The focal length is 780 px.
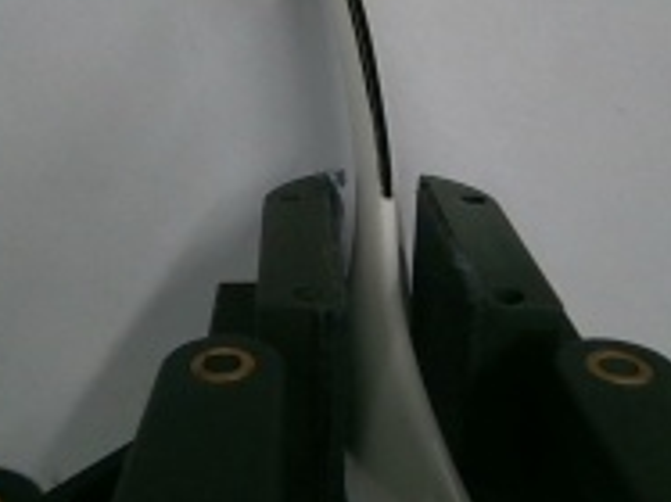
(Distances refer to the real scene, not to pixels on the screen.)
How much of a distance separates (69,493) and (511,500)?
4.4 centimetres

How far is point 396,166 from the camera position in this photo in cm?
12.1

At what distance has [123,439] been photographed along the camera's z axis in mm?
108

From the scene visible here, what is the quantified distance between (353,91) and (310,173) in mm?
20

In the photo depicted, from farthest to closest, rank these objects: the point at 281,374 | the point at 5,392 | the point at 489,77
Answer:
the point at 489,77 → the point at 5,392 → the point at 281,374

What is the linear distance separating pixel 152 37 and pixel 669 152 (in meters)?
0.087

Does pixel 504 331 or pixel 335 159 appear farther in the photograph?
pixel 335 159

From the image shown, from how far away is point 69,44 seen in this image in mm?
120

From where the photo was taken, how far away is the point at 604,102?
0.131 meters

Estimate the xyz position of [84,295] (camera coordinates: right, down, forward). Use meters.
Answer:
(-0.036, 0.006, 0.112)

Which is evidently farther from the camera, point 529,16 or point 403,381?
point 529,16

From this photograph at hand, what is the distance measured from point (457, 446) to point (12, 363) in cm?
6.3

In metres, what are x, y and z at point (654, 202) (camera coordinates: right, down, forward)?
(0.052, -0.008, 0.128)

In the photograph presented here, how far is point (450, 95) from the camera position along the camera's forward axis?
0.127 metres

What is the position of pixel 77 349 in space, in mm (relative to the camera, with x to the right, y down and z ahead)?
(-37, 14, 110)

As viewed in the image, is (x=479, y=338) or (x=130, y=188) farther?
(x=130, y=188)

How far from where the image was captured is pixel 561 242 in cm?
12.4

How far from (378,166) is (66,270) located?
0.050 m

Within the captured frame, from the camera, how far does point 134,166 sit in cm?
11.7

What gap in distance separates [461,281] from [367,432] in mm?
19

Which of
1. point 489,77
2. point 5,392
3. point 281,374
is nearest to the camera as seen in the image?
point 281,374

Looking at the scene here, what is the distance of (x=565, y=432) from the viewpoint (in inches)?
2.78

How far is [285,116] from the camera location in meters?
0.122
